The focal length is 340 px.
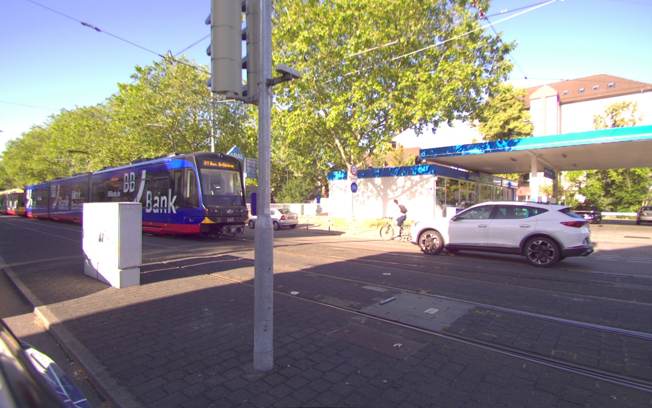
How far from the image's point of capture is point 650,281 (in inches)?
238

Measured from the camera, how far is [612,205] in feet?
140

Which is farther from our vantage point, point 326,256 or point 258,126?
point 326,256

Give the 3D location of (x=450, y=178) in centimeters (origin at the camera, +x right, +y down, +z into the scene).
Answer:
(1000, -184, 2608)

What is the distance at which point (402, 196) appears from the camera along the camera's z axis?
25.2 m

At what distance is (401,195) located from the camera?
82.7ft

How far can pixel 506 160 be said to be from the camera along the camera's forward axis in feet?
83.1

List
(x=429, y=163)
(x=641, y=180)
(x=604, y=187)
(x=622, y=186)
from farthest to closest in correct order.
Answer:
(x=604, y=187)
(x=622, y=186)
(x=641, y=180)
(x=429, y=163)

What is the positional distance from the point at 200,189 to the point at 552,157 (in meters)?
23.7

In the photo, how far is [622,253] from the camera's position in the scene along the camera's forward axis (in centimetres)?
684

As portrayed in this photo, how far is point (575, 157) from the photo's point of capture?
23756 millimetres

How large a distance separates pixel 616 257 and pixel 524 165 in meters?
23.8

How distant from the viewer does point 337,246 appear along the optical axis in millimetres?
11446

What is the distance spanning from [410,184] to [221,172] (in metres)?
15.0

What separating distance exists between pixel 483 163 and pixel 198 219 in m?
23.0

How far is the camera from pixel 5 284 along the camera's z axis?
644 centimetres

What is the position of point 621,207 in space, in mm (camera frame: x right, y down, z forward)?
(33586, 544, 37844)

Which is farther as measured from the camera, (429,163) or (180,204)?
(429,163)

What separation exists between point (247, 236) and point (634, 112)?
52872 millimetres

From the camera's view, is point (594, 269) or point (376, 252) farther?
point (376, 252)

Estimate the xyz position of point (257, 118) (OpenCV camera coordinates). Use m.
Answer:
(-0.52, -0.67, 2.76)

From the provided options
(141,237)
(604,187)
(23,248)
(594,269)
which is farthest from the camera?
(604,187)

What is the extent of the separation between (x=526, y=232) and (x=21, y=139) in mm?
87643
